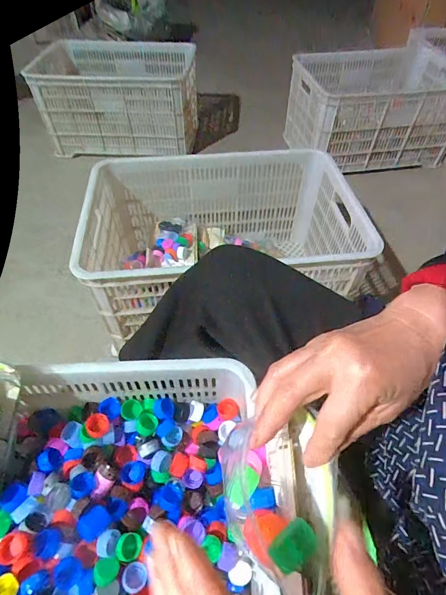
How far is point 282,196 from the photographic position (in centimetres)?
100.3

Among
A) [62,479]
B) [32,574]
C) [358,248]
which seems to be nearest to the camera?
[32,574]

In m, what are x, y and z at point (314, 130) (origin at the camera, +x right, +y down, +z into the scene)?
(0.345, -0.630, 1.291)

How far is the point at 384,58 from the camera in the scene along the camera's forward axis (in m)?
1.474

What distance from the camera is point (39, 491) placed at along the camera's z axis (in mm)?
487

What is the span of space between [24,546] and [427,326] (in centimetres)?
53.8

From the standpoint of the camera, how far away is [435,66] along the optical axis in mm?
1340

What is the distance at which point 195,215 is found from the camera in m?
1.006

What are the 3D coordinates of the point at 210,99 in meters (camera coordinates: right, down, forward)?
(-0.057, -0.903, 1.568)

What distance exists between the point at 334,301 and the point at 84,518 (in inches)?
17.83

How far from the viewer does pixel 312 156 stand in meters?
0.901

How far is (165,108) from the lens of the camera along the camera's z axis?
1.275 m

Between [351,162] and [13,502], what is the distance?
1394 millimetres

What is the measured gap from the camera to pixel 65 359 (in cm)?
81.7

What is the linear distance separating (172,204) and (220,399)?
1.954ft

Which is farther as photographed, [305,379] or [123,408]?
[123,408]

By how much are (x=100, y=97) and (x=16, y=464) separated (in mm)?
1242

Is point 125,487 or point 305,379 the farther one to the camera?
point 125,487

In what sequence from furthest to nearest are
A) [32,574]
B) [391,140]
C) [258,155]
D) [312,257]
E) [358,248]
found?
1. [391,140]
2. [258,155]
3. [358,248]
4. [312,257]
5. [32,574]

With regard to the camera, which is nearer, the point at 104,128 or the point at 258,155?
the point at 258,155

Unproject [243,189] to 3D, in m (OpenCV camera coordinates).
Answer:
(0.057, -0.303, 0.965)

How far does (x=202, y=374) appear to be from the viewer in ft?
1.714

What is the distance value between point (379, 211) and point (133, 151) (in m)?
1.040
